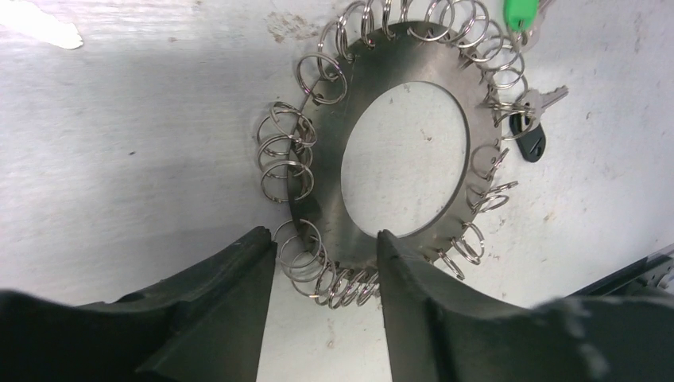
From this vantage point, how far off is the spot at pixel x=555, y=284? It's 31 centimeters away.
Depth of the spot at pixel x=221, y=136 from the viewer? It's 14 centimeters away.
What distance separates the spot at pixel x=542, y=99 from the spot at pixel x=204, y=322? Roughly 24 centimeters in a straight line.
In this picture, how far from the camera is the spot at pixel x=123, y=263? Estimated at 13 centimeters.
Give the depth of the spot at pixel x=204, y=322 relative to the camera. Around 7 centimeters.
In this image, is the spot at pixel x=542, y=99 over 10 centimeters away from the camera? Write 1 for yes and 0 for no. 1
